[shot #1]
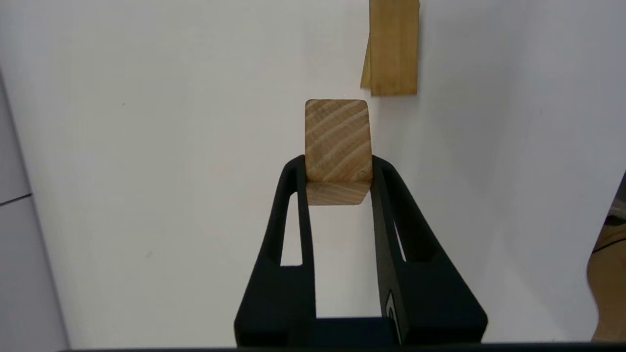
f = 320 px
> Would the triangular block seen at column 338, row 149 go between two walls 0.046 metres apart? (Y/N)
Y.
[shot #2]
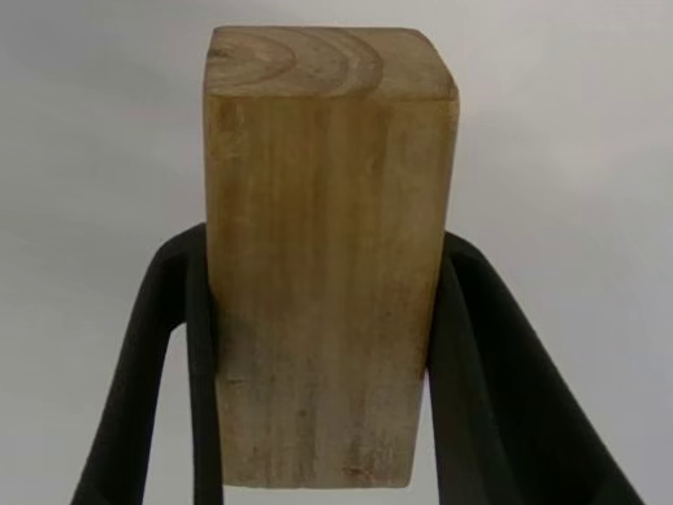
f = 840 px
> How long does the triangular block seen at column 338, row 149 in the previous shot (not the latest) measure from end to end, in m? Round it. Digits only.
0.04
